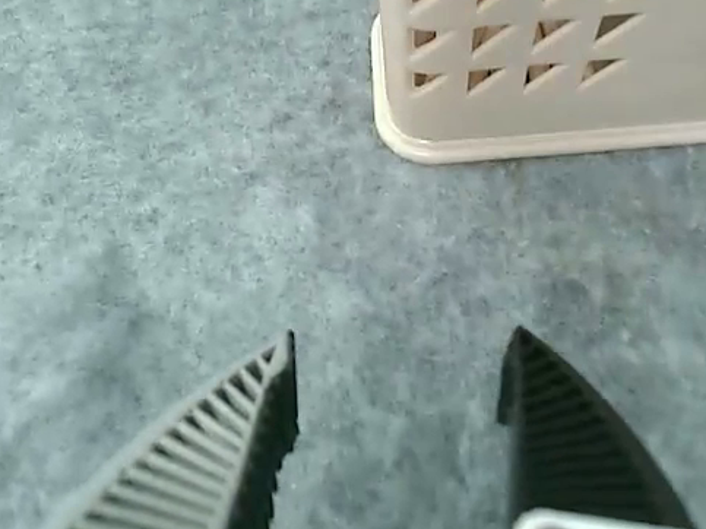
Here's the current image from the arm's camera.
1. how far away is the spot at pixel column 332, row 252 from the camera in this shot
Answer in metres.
0.194m
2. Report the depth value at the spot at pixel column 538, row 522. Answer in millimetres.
77mm
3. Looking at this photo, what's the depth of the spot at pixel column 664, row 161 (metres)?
0.198m
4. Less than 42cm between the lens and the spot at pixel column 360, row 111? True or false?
true
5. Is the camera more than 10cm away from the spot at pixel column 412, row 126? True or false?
true
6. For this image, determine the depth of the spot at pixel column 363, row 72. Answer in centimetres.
22.4cm
